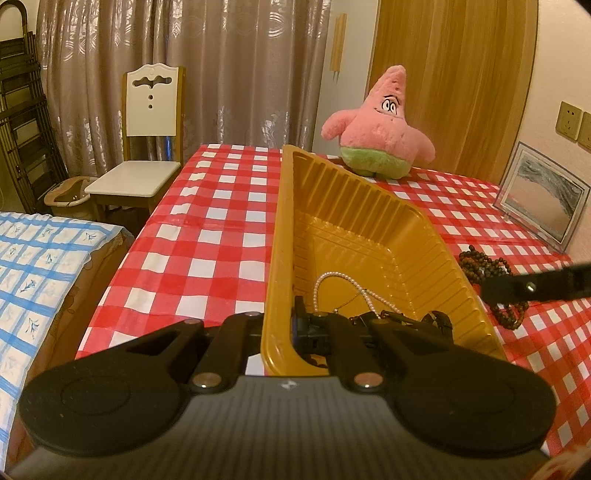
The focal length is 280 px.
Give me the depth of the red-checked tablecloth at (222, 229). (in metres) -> 0.348 m.
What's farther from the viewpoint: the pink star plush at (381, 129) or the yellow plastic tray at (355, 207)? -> The pink star plush.
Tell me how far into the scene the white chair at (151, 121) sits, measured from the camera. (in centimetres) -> 125.1 cm.
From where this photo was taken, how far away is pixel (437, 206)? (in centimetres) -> 48.7 cm.
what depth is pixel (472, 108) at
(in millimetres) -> 547 mm.
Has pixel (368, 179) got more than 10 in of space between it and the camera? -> Yes.
